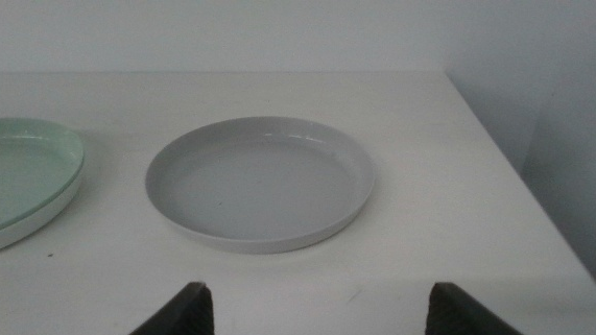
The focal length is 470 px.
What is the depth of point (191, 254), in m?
0.341
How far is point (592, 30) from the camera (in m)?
0.546
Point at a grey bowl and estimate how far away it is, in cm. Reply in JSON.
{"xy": [259, 182], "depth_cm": 41.0}
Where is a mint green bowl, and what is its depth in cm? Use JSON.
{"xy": [10, 183], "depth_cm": 41.1}
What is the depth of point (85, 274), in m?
0.325
